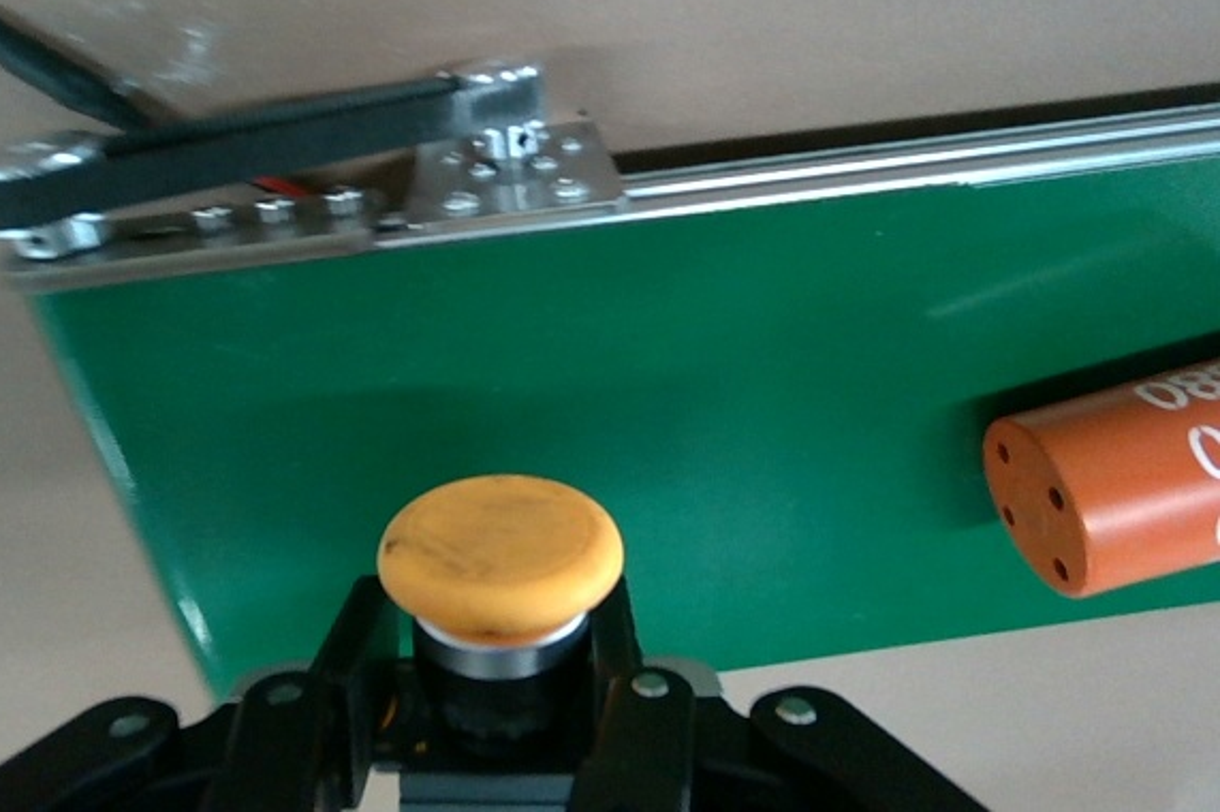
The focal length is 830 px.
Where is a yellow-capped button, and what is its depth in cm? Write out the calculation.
Location: (501, 556)
Endpoints: (379, 560), (622, 560)
Span in pixels = 622 - 379 = 243 px
True span ~ 3.9 cm
Distance from the camera = focal length * true span / span in pixels = 830 * 3.9 / 243 = 13.3 cm
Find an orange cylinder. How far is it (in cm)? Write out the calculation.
Location: (1103, 479)
Endpoints: (1096, 395), (1146, 578)
Span in pixels = sqrt((1146 - 1096)**2 + (578 - 395)**2) = 190 px
True span ~ 4.2 cm
Distance from the camera = focal length * true span / span in pixels = 830 * 4.2 / 190 = 18.3 cm
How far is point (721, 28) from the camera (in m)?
0.23
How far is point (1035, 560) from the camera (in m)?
0.20
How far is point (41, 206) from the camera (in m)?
0.17
